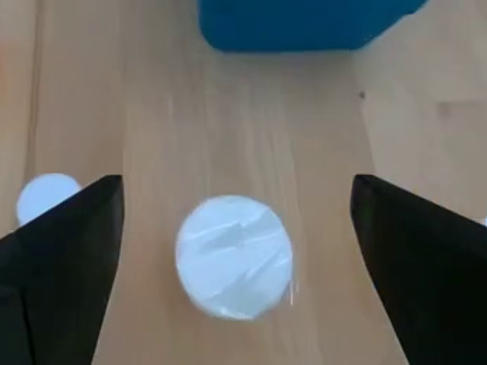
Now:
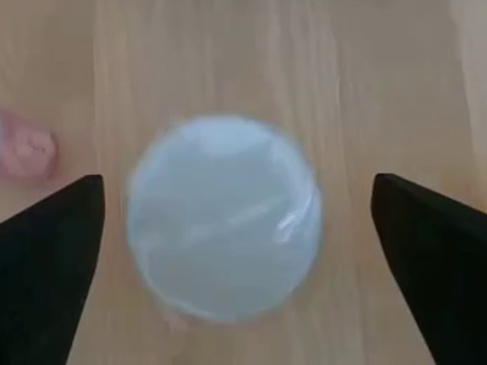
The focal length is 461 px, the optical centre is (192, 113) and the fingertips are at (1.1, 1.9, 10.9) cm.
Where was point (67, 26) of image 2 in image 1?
[104, 133]
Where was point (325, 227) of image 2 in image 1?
[291, 273]
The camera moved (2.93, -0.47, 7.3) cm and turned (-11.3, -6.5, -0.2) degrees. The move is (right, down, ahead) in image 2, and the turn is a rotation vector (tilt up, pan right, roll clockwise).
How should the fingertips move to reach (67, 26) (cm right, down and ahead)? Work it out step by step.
Same point in image 1: (104, 133)
Lens distortion: small
Corrected for the turn = (104, 133) rotated by (11.3, 6.5, 0.2) degrees = (157, 42)
Parallax in x = 157 - 67 = 90 px
Pixels from centre = 157 - 192 = -35 px
Depth = (focal length * move right - pixels from centre * move ahead) / parallax = (461 * 2.93 - (-35) * 7.3) / 90 = (1350.73 - (-255.5)) / 90 = 1606.23 / 90 = 17.8 cm
Right of the camera = (x - centre x) * depth / focal length = (67 - 192) * 17.8 / 461 = -4.8 cm
Down from the camera = (y - centre y) * depth / focal length = (26 - 113) * 17.8 / 461 = -3.4 cm
From the fingertips = (right, down, depth) - fingertips = (-4.8, -3.4, 17.8) - (1.1, 1.9, 10.9) = (-5.9, -5.3, 6.9) cm
Between the fingers? no
